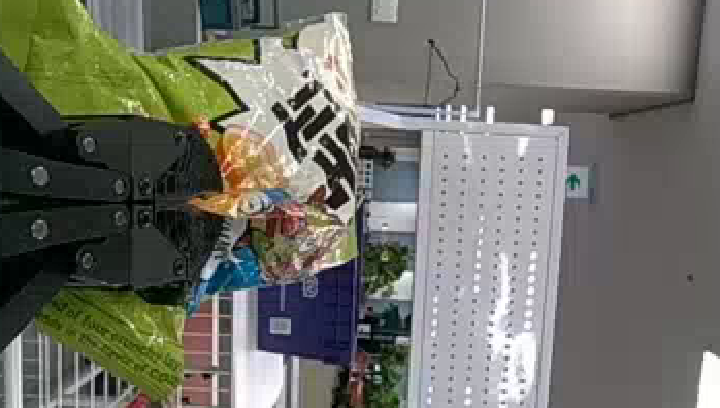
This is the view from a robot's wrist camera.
How far off is the spot at (419,13) from the spot at (675,394) (meters)? No need to be exact. Answer in JSON.
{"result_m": 2.3}
Tell me the distance between the camera and the spot at (423,25). (in meters) No need to be exact. Answer in JSON.
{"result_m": 2.2}
At what distance from the camera does the spot at (599,44) appear (meters)? No need to be exact. Answer in JSON.
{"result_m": 2.1}
Given 4 m, is the spot at (675,394) nearer the camera than that? Answer in JSON.
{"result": true}
1 m: is the spot at (566,7) farther than that from the camera? Answer in JSON.
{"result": true}
How far does the camera sit from the spot at (545,141) (meters)? No need to be exact. Answer in JSON.
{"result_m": 0.6}
